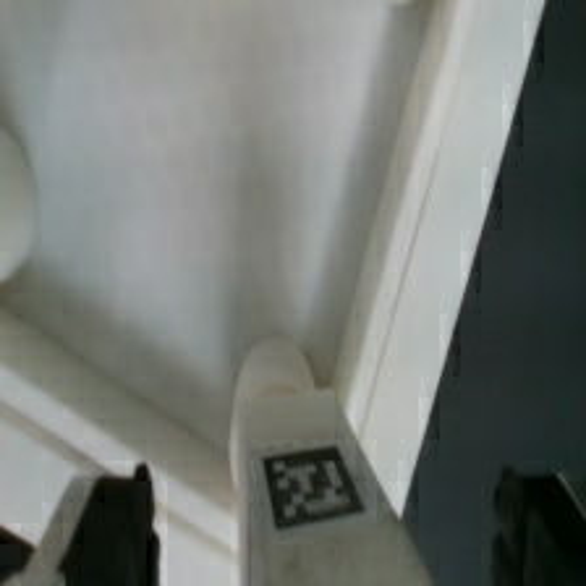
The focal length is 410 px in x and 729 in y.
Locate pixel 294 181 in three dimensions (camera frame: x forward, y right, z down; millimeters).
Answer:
(161, -1, -23)

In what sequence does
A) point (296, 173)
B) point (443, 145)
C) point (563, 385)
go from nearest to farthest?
1. point (443, 145)
2. point (296, 173)
3. point (563, 385)

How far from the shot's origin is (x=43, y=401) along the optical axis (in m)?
0.13

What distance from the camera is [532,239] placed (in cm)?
17.3

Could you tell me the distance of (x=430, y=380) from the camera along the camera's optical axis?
0.475ft

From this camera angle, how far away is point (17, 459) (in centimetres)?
13.5

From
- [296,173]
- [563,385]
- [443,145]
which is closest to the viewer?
[443,145]

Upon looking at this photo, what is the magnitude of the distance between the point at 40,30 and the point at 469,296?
174 mm

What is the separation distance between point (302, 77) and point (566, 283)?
123mm

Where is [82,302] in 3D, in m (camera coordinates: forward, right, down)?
(0.157, -0.081, 0.003)

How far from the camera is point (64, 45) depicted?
0.487 ft

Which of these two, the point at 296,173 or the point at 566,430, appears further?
the point at 566,430

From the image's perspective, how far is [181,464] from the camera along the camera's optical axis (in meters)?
0.15

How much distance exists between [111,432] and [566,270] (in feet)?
0.60

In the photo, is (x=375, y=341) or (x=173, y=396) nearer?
(x=375, y=341)

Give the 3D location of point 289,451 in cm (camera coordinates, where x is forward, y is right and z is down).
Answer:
(10.7, -0.2, 2.4)

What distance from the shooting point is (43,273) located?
155 millimetres

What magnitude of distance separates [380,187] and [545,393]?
9.1cm

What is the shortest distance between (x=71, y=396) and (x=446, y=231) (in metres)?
0.13

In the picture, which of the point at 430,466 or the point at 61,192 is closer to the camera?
the point at 61,192

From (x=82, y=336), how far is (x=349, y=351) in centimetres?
10.2

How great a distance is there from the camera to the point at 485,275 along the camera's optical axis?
0.17 metres

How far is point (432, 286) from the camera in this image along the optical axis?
0.14 m
